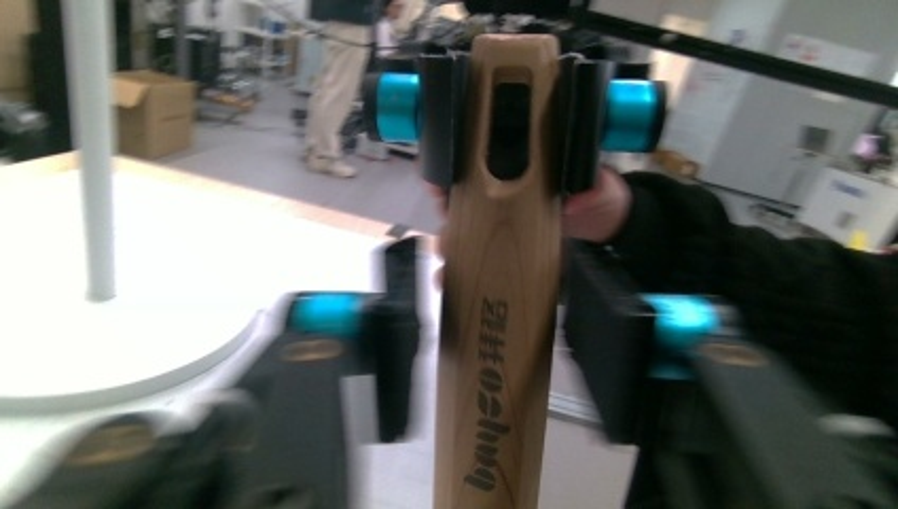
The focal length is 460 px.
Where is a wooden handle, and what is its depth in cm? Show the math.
Position in the image: (503, 234)
Edge pixels: (445, 269), (558, 275)
Span in pixels = √((558 - 445)² + (275 - 269)²) = 113 px
Real span ≈ 2.0 cm
Depth = focal length · real span / span in pixels = 460 · 2.0 / 113 = 8.1 cm
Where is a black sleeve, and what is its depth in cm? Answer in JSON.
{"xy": [812, 291], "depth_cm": 26.9}
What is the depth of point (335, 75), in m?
2.66
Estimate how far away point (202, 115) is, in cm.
330.1
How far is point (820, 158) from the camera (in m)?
3.40
